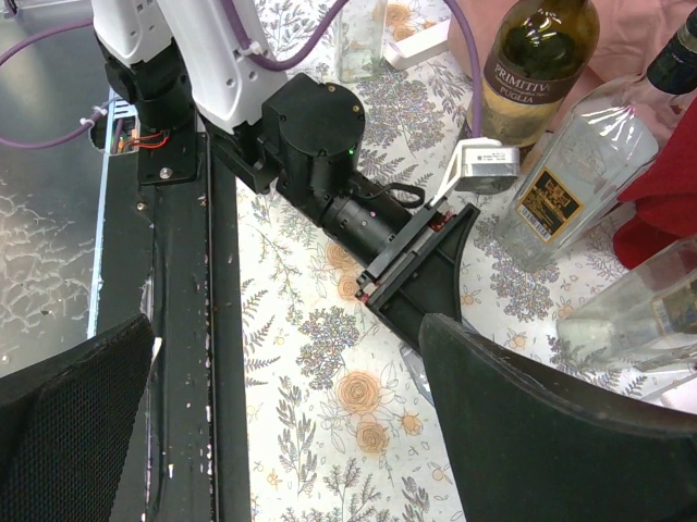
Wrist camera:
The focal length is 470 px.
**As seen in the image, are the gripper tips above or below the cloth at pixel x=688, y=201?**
below

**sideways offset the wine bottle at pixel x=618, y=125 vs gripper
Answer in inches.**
right 8.6 in

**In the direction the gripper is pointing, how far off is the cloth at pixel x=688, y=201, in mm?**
175 mm

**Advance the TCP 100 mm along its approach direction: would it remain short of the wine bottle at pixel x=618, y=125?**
yes

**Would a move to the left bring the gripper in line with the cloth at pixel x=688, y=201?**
no

